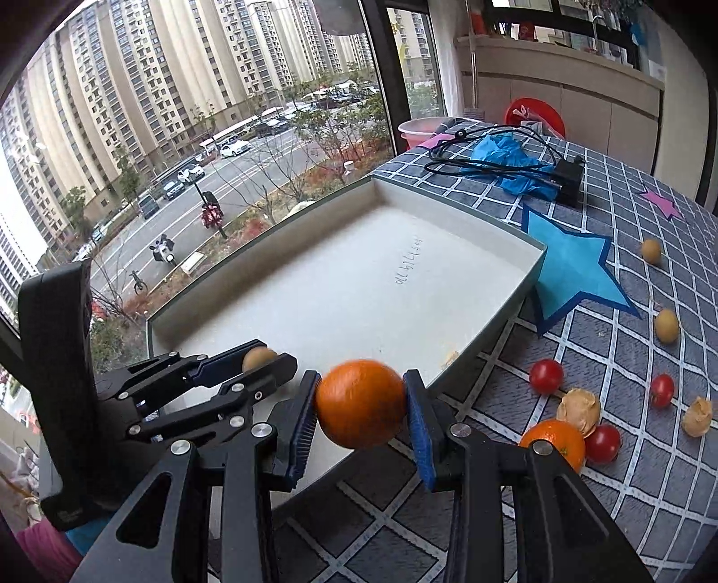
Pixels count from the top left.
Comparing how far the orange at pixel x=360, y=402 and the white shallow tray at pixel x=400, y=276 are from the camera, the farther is the white shallow tray.
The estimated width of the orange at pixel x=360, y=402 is 3.4 centimeters.
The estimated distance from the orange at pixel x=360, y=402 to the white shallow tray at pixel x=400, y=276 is 14.3 centimeters.
